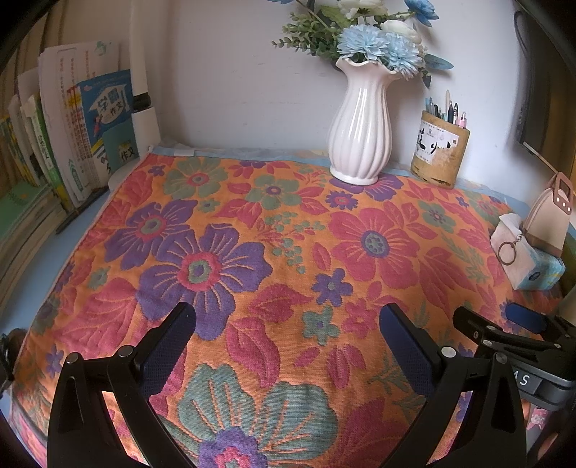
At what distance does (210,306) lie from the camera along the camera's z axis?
0.151 meters

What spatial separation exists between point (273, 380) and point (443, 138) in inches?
15.48

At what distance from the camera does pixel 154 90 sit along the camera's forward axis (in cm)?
30.4

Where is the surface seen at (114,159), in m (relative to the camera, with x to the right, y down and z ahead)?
(-0.326, -0.154, 0.308)

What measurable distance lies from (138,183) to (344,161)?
287mm

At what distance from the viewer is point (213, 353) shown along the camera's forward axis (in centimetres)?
12.5

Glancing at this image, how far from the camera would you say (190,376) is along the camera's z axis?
0.111 meters

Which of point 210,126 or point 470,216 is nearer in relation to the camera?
point 470,216

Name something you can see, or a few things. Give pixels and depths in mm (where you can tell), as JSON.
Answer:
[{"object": "white vase", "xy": [362, 133], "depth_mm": 239}, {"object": "pink pouch", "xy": [547, 220]}, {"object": "floral cloth", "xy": [288, 252], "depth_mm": 195}, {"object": "blue tissue pack", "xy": [533, 270]}, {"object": "pen holder", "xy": [441, 151], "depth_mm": 279}]

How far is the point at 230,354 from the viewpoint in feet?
0.411

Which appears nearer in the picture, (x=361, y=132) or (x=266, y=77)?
(x=361, y=132)

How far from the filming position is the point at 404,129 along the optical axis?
337 mm

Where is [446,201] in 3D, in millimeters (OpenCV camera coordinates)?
(252, -61, 278)

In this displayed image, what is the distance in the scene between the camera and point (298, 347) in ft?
0.434

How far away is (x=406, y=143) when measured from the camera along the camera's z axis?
0.354m

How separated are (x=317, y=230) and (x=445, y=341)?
0.158 m

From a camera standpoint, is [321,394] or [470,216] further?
[470,216]
